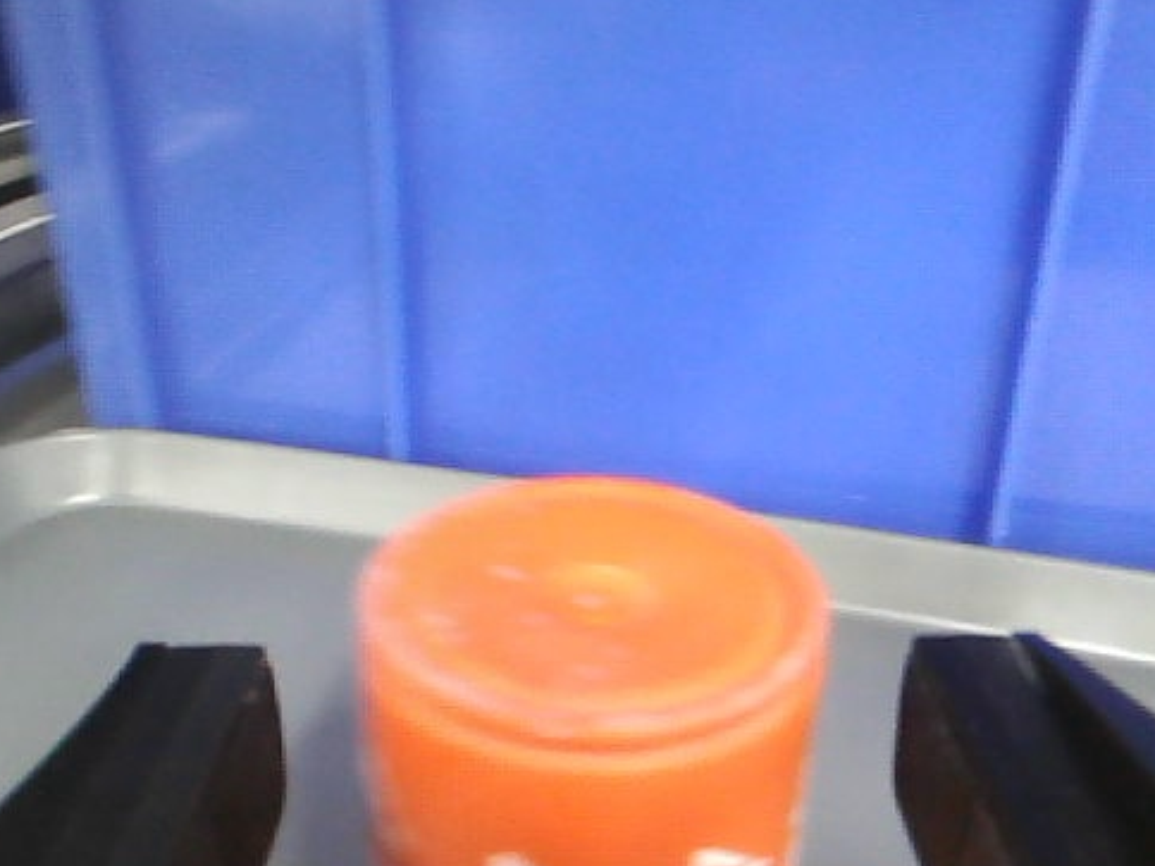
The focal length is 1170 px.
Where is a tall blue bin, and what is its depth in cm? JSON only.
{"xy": [717, 172], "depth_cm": 24.2}
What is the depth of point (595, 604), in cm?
11.3
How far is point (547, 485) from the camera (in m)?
0.13
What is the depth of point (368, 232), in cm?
26.2
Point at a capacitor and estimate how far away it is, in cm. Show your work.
Position in the image: (590, 695)
Opposite edges: (368, 740), (810, 740)
Span in pixels = 810 − 368 = 442 px
Actual span ≈ 4.1 cm
Depth = focal length × actual span ÷ span in pixels = 1170 × 4.1 ÷ 442 = 10.9 cm
